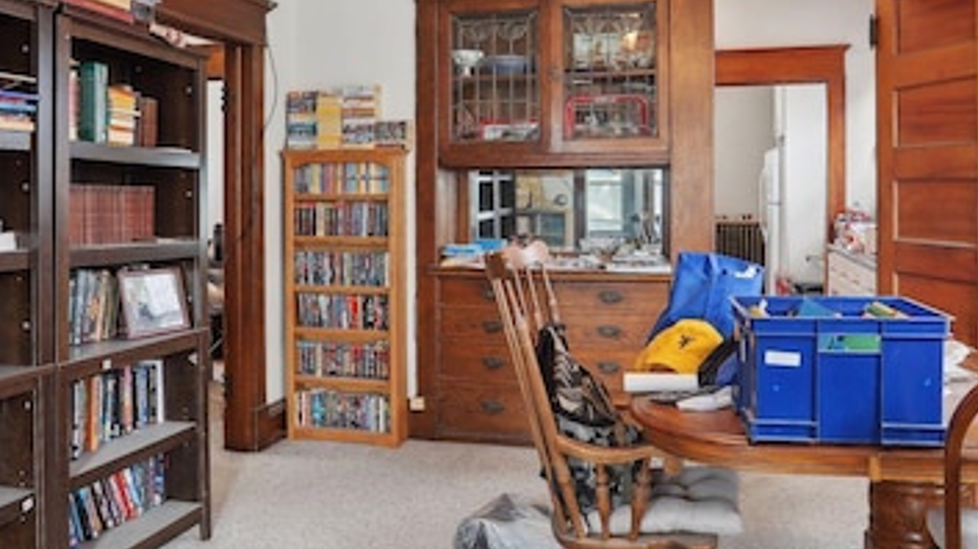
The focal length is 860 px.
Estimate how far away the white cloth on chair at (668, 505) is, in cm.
214.7
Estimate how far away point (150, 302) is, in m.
2.832
